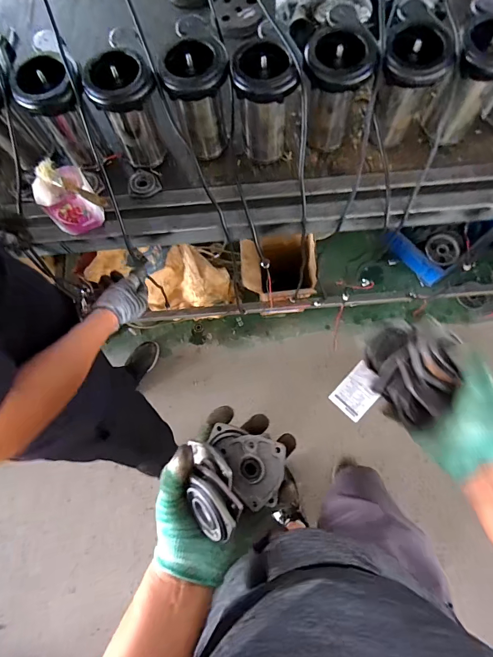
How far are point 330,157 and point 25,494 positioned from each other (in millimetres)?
1507

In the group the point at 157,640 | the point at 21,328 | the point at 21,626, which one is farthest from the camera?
the point at 21,626

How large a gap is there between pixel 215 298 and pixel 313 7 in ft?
2.787

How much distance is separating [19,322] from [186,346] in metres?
1.002

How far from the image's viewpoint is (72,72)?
623mm

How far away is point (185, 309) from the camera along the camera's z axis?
1.391 meters

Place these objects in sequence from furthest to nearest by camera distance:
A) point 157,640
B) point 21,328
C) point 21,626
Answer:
point 21,626, point 21,328, point 157,640

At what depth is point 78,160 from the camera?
75.9 cm

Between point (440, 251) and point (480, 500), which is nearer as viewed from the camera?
point (480, 500)

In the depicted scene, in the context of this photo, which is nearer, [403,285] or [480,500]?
[480,500]

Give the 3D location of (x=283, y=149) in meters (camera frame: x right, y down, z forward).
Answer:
(0.076, -0.371, 0.762)

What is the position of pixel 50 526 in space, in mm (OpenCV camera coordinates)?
(-694, 700, 1298)

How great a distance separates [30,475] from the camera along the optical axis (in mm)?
1379

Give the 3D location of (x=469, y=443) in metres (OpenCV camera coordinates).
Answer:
(0.220, 0.114, 0.362)

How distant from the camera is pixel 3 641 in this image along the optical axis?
1.189 meters

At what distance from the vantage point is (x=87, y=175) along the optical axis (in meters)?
0.776

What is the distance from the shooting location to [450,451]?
1.244ft

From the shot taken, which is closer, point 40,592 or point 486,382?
point 486,382

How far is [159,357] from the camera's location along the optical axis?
1.458 meters

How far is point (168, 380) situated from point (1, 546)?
2.719 feet

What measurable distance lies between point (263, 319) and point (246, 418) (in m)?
0.397

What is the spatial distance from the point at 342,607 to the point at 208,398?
1146 mm

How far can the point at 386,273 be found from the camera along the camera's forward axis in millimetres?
1503
